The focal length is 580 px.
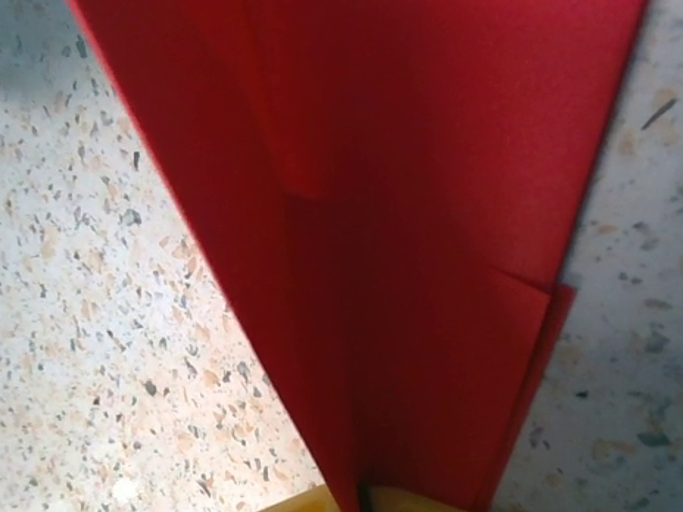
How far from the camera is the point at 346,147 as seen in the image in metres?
0.083

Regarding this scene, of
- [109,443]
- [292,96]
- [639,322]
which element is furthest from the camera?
[109,443]

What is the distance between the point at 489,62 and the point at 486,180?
0.014 meters

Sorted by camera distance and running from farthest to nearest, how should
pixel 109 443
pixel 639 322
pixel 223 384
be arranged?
1. pixel 109 443
2. pixel 223 384
3. pixel 639 322

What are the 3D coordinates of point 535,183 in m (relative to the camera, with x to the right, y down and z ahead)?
(0.024, -0.009, 0.071)

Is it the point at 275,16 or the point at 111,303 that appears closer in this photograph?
the point at 275,16

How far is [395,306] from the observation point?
0.082 m

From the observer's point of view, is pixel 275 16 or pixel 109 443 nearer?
pixel 275 16

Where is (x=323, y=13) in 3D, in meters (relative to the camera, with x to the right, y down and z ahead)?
(-0.002, -0.033, 0.082)

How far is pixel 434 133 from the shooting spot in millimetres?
76

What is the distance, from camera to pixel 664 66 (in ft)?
0.207

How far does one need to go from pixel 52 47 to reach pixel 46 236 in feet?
0.144

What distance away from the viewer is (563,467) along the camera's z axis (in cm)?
7.2

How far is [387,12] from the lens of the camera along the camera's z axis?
0.254 ft

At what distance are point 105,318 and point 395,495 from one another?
83mm

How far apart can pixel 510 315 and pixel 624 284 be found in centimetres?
1.4

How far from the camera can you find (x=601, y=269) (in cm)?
6.8

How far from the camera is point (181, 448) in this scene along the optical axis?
0.393 feet

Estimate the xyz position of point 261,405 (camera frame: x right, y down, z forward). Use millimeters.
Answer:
(-15, 27, 105)

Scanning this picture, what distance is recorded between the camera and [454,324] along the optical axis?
7.8 cm

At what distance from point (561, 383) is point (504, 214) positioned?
2.3cm

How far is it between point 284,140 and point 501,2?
0.115ft
